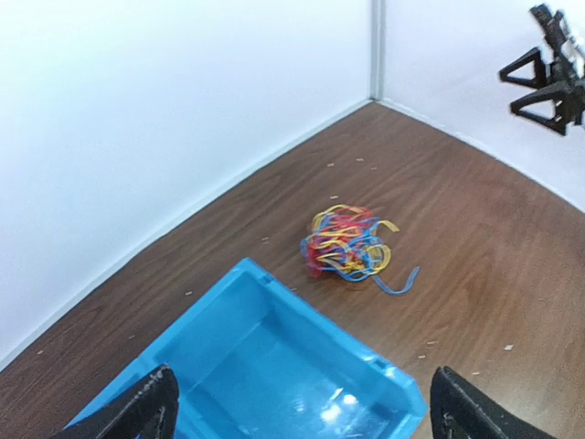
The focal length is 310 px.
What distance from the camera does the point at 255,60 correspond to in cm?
47.8

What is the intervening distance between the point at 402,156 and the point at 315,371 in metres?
0.43

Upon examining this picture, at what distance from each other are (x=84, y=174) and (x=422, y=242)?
51.9cm

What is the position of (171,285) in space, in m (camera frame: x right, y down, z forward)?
(-0.197, 0.087, 0.439)

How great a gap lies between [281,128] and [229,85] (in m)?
0.16

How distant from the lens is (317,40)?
54.1cm

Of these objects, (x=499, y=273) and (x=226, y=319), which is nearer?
(x=226, y=319)

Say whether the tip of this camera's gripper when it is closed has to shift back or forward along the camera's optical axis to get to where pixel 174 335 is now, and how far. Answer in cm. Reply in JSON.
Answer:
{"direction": "forward", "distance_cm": 17.8}

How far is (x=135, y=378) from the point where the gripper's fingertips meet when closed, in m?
0.24

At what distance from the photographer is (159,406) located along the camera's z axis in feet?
0.26

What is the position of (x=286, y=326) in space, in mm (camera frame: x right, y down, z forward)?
(-16, 116, 355)

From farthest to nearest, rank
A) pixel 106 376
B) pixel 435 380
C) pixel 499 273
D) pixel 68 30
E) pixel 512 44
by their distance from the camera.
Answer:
pixel 512 44 > pixel 499 273 > pixel 106 376 > pixel 68 30 > pixel 435 380

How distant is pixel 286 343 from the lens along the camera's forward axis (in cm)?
36.6

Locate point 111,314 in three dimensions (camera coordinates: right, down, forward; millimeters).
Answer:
(-299, 135, 413)

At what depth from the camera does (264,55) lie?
0.48 m

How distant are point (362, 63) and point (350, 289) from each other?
55.7 centimetres

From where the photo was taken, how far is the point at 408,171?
0.54 metres

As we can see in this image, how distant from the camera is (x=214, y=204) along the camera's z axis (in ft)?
1.77

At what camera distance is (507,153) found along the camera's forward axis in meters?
0.57

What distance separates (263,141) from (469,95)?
0.47m

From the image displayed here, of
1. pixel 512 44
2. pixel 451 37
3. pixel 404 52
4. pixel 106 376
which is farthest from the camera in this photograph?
pixel 404 52

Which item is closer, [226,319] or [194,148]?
[226,319]

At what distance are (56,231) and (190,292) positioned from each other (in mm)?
243

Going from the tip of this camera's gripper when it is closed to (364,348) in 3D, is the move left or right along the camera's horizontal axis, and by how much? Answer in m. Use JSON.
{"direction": "right", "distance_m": 0.054}

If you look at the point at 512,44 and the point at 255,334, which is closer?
the point at 255,334

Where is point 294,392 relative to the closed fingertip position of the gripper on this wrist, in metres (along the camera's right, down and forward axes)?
(-0.007, 0.138, 0.231)

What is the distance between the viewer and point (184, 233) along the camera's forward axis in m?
0.50
